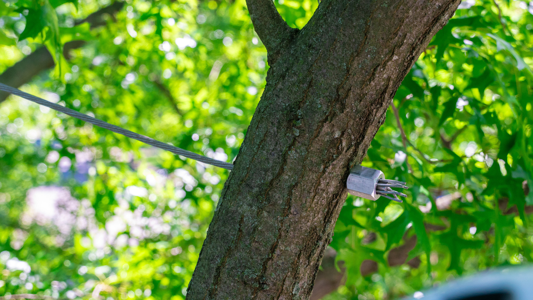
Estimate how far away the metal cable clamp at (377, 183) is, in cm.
297.4
